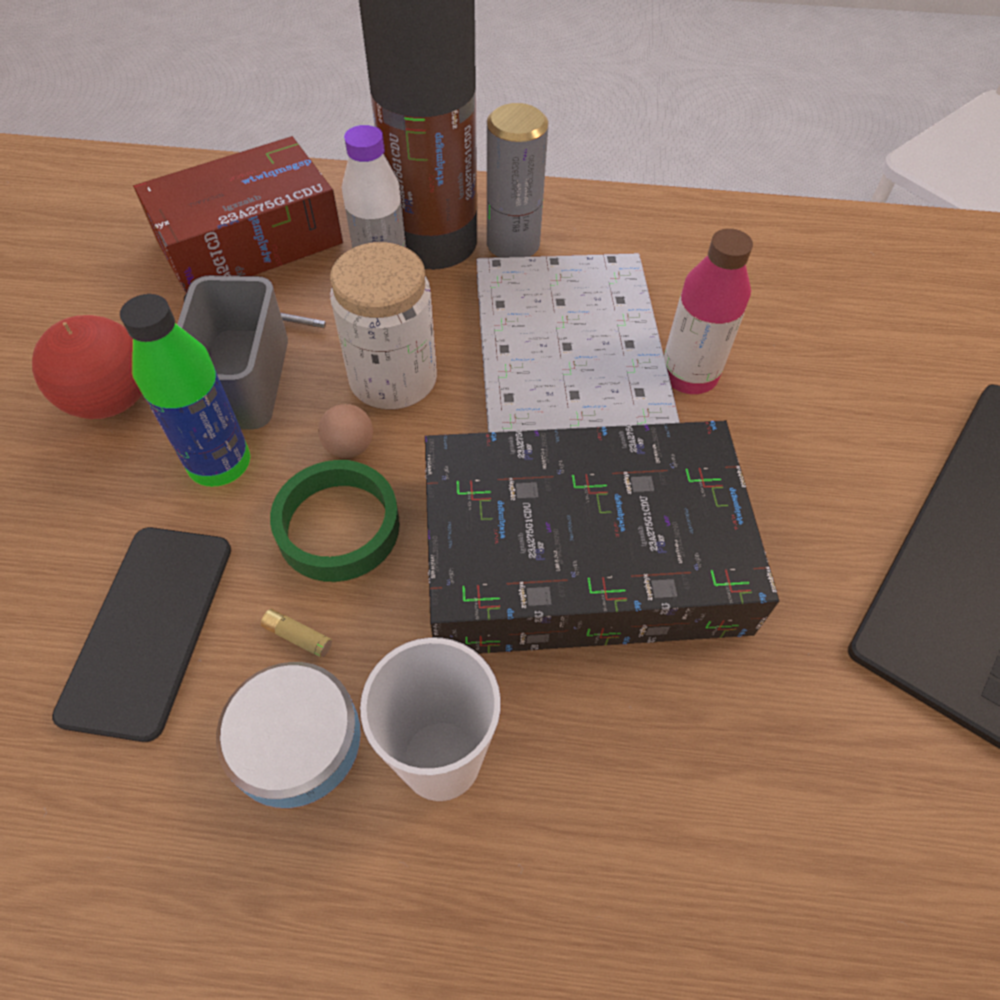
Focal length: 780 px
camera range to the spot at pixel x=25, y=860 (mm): 471
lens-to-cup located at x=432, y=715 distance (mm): 505
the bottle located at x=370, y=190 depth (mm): 641
